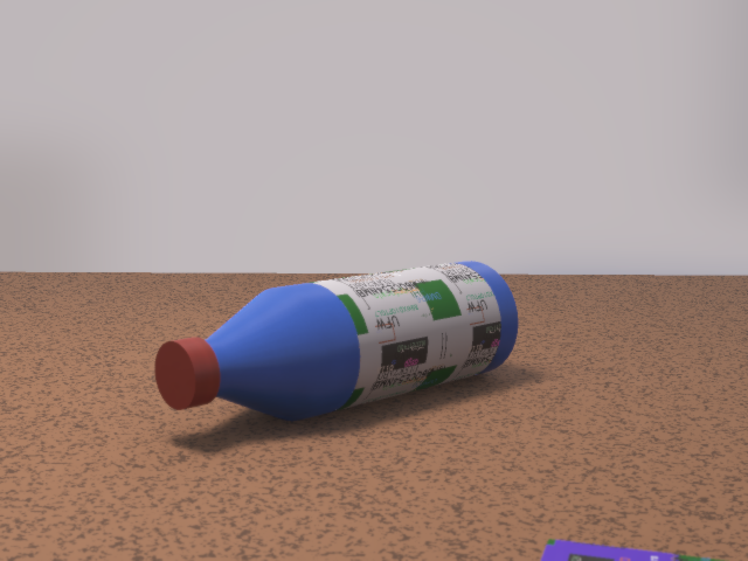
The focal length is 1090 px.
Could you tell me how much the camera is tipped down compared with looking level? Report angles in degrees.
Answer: 9°
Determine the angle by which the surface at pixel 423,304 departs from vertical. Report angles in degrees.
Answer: 37°
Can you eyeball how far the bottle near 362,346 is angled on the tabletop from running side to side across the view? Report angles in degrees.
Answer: 45°
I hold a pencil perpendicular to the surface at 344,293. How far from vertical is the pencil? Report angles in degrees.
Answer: 28°
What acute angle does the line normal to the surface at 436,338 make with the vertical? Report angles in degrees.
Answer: 86°
